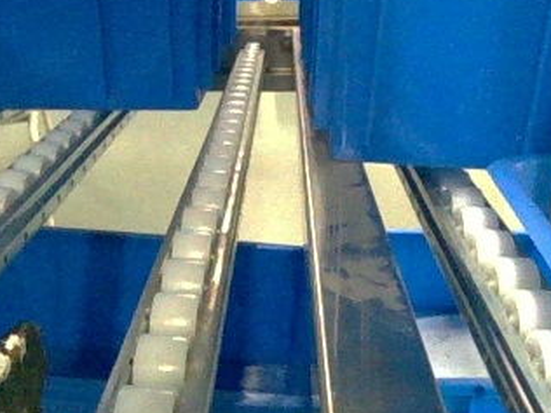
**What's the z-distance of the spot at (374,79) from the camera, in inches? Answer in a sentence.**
The camera is separated from the spot at (374,79) by 16.9 in.

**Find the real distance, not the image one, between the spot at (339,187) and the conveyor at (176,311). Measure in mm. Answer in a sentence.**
The distance of the spot at (339,187) from the conveyor at (176,311) is about 138 mm.

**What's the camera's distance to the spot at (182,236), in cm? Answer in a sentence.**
The spot at (182,236) appears at a camera distance of 41.4 cm.

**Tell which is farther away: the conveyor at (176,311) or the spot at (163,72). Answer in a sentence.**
As for the conveyor at (176,311) and the spot at (163,72), the farther away is the spot at (163,72).

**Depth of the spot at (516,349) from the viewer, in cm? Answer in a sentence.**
Measured from the camera, the spot at (516,349) is 30.8 cm away.

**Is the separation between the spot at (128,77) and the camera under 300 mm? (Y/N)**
N.

